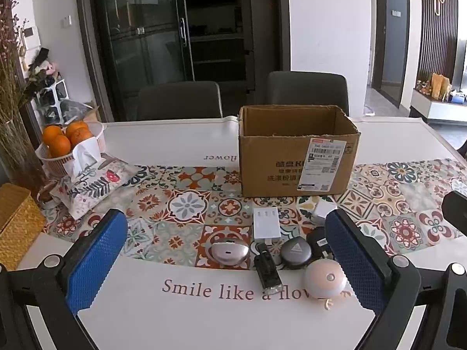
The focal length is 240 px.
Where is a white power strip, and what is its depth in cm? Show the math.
Position in the image: (266, 223)
Edges: (252, 223), (279, 222)
Size in pixels = √((279 − 252)² + (223 − 222)²) = 27 px
Actual size ≈ 5.0 cm
Depth = focal length × actual size ÷ size in pixels = 240 × 5.0 ÷ 27 = 44.4 cm
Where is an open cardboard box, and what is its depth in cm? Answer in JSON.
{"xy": [297, 151], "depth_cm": 42.6}
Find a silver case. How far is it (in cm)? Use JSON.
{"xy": [229, 251], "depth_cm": 36.4}
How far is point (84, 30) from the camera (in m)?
1.514
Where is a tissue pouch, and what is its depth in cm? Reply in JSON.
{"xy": [92, 182], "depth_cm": 50.1}
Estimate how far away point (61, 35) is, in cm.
153.5
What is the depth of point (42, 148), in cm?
65.7
